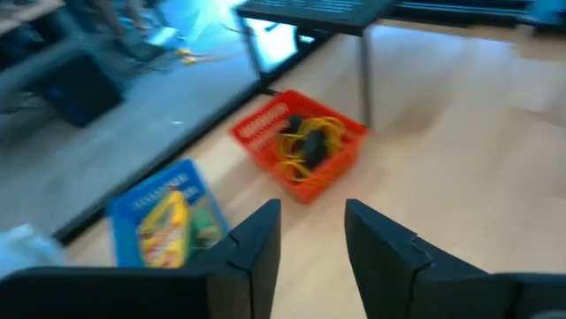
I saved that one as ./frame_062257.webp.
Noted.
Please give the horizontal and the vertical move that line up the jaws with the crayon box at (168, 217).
15.0 centimeters left, then 12.1 centimeters down

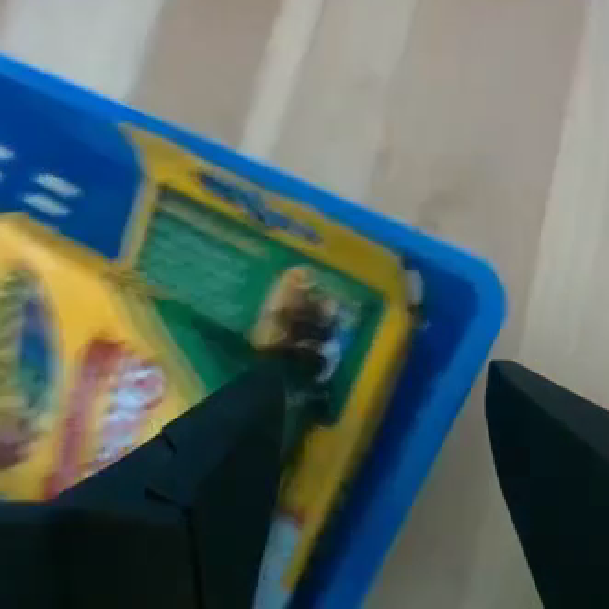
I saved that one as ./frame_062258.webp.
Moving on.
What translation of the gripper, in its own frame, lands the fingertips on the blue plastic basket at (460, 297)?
1.3 centimeters right, then 1.8 centimeters up, then 0.0 centimeters back

